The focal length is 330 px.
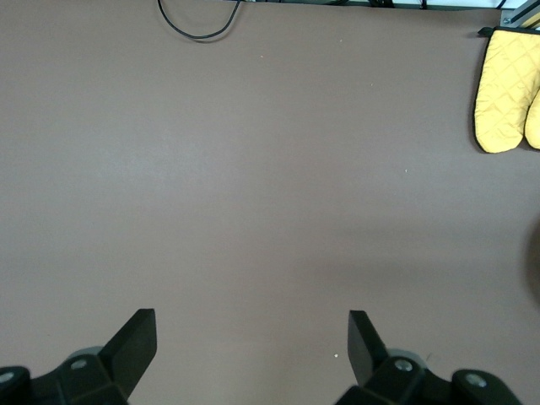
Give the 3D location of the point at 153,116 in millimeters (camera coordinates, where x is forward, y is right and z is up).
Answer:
(631, -230, 173)

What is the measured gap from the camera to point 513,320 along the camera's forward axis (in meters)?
0.653

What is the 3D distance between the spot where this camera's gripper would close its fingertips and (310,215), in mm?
485

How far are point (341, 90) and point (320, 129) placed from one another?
0.086 m

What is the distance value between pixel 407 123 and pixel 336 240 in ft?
0.876

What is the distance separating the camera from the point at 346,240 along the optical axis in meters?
0.643

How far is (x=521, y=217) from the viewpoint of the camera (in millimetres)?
645

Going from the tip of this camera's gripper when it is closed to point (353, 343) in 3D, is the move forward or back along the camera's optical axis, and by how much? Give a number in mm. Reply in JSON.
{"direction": "back", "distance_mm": 26}

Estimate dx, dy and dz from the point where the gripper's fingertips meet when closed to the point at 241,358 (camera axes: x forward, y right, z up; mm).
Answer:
(487, -52, -242)

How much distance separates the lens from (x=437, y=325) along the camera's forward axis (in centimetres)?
65.2

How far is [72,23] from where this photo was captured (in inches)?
24.53

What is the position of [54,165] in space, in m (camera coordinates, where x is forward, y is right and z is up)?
(0.633, -0.426, 0.079)

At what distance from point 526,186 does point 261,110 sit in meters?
0.546

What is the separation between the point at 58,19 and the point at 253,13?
1.228ft

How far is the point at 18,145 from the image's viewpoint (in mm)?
631

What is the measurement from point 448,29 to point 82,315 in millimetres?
913

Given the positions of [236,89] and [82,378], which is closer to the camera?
[82,378]

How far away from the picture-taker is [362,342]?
0.124 meters

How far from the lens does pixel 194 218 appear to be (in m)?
0.639

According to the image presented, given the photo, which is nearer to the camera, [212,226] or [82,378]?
[82,378]

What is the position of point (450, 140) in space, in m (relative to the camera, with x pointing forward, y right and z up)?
(0.637, 0.350, 0.129)

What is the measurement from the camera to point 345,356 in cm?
65.3

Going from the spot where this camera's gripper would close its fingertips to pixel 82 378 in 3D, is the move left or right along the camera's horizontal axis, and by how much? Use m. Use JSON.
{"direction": "left", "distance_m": 0.048}

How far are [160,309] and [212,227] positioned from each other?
19.4 centimetres
